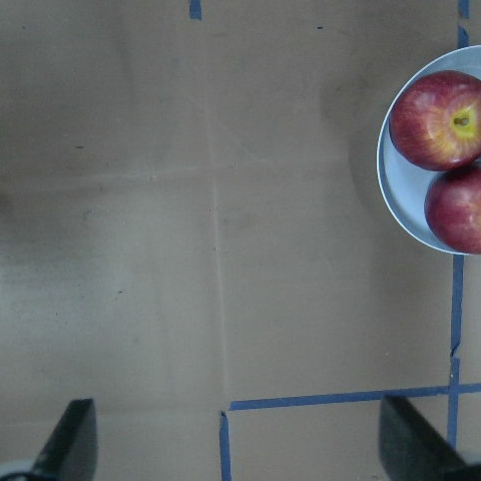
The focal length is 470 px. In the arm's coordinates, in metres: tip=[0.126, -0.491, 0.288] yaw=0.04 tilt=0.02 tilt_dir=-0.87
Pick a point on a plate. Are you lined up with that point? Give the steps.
Plate: at (404, 182)
Spot straight below the gripper: (212, 266)
Error right in the picture ≈ 0.175 m
Error up in the picture ≈ 0.076 m
Picture right, in the arm's axes = (cos(yaw), sin(yaw)) = (cos(0.04), sin(0.04)) = (0.999, 0.040)
Picture up, in the arm's axes = (-sin(yaw), cos(yaw)) = (-0.040, 0.999)
Move = error right · picture right + error up · picture up = 0.175 · (0.999, 0.040) + 0.076 · (-0.040, 0.999) = (0.172, 0.083) m
New position = tip + move = (0.126, -0.491) + (0.172, 0.083) = (0.298, -0.408) m
Length of the move = √(0.172² + 0.083²) = 0.191 m
Lined up (within 0.02 m)? 0.191 ≥ 0.02, so no
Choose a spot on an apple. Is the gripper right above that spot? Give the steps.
Apple: at (444, 117)
Spot straight below the gripper: (212, 266)
Error right in the picture ≈ 0.177 m
Error up in the picture ≈ 0.124 m
Picture right, in the arm's axes = (cos(yaw), sin(yaw)) = (cos(0.04), sin(0.04)) = (0.999, 0.040)
Picture up, in the arm's axes = (-sin(yaw), cos(yaw)) = (-0.040, 0.999)
Move = error right · picture right + error up · picture up = 0.177 · (0.999, 0.040) + 0.124 · (-0.040, 0.999) = (0.172, 0.131) m
New position = tip + move = (0.126, -0.491) + (0.172, 0.131) = (0.298, -0.360) m
Length of the move = √(0.172² + 0.131²) = 0.216 m
Lined up (within 0.02 m)? 0.216 ≥ 0.02, so no
